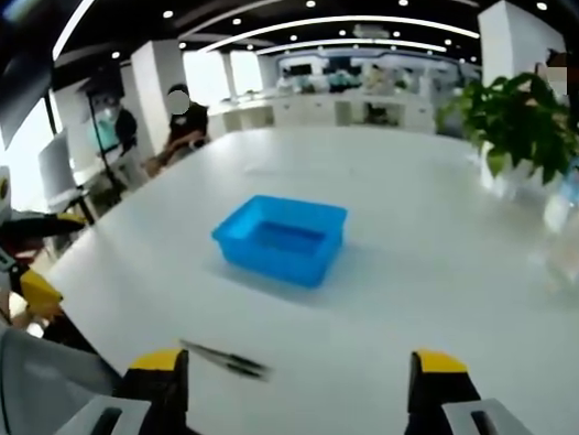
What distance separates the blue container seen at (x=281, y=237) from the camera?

About 1.2 feet

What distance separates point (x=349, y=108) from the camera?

About 9.6 feet

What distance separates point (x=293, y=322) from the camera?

About 0.8 feet

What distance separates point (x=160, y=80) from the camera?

About 9.1 feet

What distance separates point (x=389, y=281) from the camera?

About 0.9 feet

